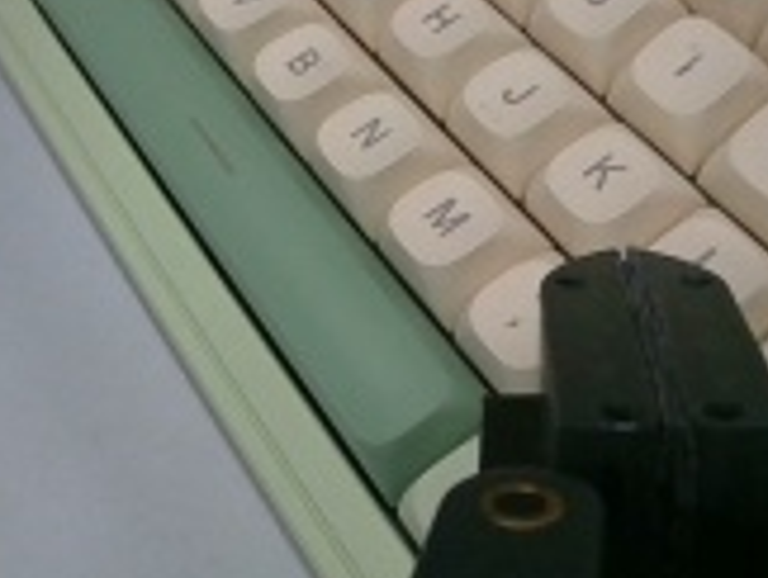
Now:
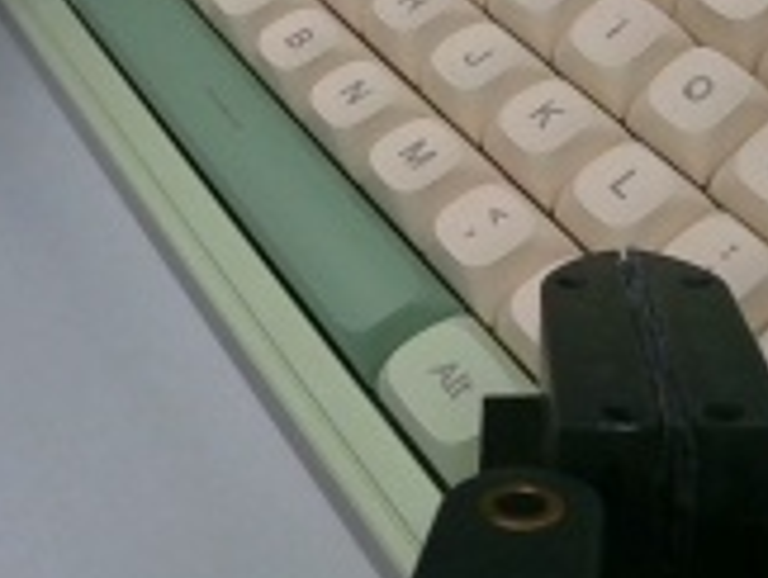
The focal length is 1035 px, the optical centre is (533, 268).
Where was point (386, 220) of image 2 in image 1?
[411, 296]
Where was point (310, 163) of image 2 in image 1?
[318, 220]
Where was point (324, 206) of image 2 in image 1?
[335, 276]
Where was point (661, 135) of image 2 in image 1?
[745, 202]
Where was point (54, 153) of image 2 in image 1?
[21, 174]
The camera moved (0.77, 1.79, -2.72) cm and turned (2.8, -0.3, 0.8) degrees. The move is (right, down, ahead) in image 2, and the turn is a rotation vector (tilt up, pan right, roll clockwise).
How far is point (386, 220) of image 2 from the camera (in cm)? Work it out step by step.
Same point in image 1: (411, 296)
Lens distortion: small
Corrected for the turn = (411, 296) rotated by (-2.8, 0.3, -0.8) degrees = (417, 348)
Parallax in y = 348 − 220 = 128 px
Pixels from centre = 348 − 268 = 80 px
Depth = (focal length × move down − pixels from centre × move ahead) ÷ parallax = (1035 × 1.79 − 80 × (-2.72)) ÷ 128 = (1852.65 − (-217.6)) ÷ 128 = 2070.25 ÷ 128 = 16.2 cm
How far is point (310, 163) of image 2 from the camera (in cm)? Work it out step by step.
Same point in image 1: (318, 220)
Lens distortion: small
Corrected for the turn = (318, 220) rotated by (-2.8, 0.3, -0.8) degrees = (324, 274)
Parallax in y = 274 − 163 = 111 px
Pixels from centre = 274 − 268 = 6 px
Depth = (focal length × move down − pixels from centre × move ahead) ÷ parallax = (1035 × 1.79 − 6 × (-2.72)) ÷ 111 = (1852.65 − (-16.32)) ÷ 111 = 1868.97 ÷ 111 = 16.8 cm
